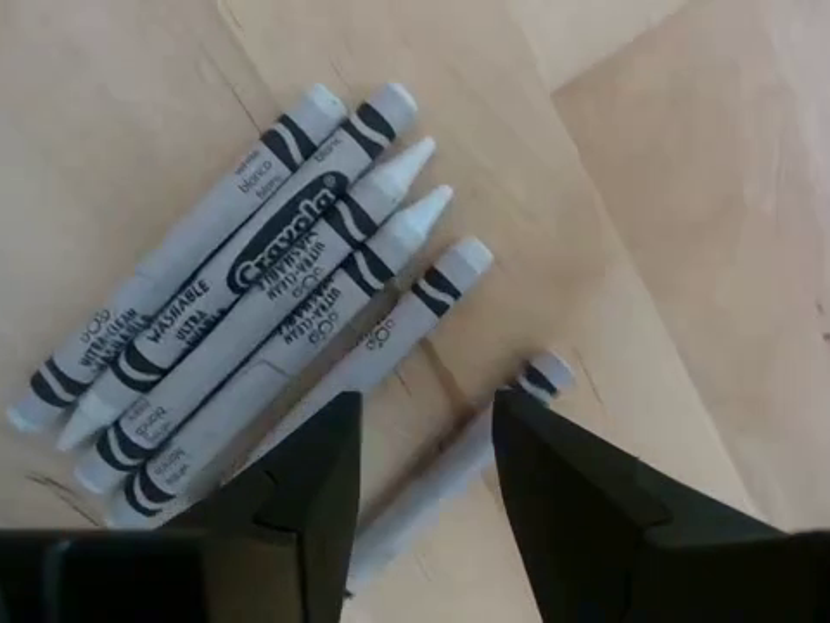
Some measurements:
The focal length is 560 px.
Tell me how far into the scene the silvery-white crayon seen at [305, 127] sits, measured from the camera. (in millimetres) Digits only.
99
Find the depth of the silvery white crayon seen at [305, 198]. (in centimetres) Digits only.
10
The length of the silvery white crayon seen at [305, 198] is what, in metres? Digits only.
0.08
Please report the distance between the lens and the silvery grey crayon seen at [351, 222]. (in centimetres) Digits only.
10
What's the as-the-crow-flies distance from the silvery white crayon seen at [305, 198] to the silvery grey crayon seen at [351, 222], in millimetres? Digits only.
9
